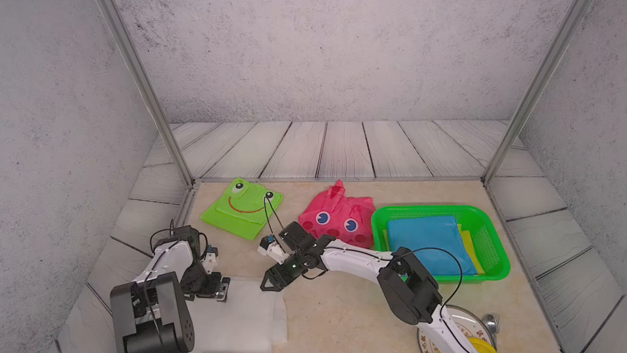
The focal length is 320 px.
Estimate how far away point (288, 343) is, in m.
0.841
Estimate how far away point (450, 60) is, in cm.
92.4
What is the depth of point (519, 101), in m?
1.018
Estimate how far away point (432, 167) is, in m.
1.238
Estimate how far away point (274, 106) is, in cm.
103.5
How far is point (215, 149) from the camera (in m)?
1.168
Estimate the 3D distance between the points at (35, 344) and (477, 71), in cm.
126.3
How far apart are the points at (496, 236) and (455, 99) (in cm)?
44.7
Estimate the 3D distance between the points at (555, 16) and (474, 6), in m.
0.226
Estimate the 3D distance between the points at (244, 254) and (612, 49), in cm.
110.6
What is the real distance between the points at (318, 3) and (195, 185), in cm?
80.0
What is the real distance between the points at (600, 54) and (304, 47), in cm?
73.8
